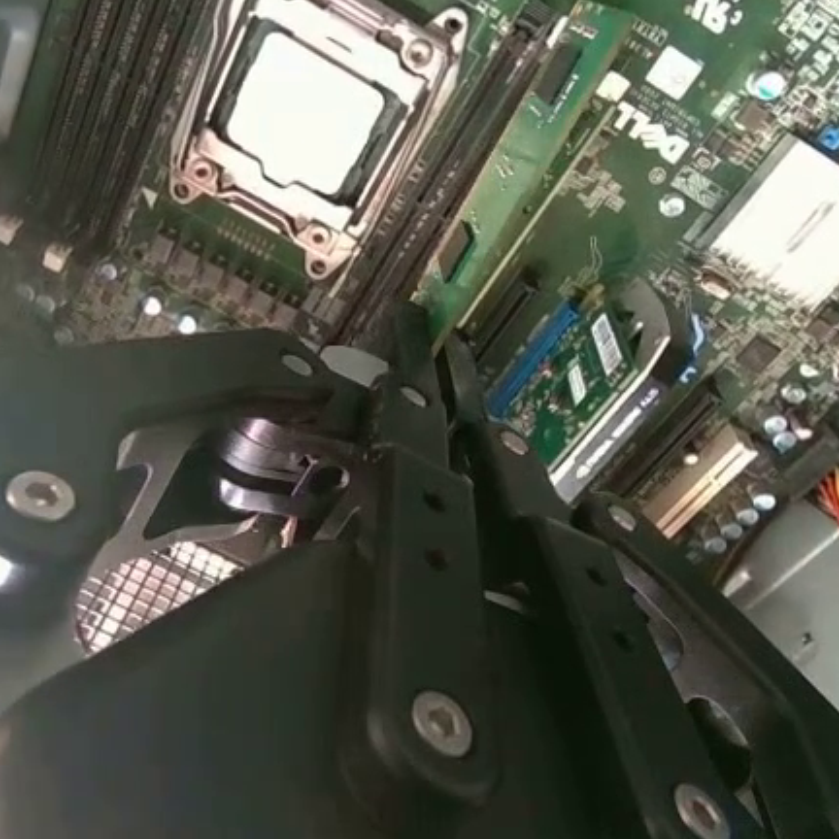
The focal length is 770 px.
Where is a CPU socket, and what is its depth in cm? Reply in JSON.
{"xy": [321, 92], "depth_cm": 24.9}
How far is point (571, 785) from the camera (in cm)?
7.3
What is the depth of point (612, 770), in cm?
7.0
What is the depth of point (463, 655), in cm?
7.4
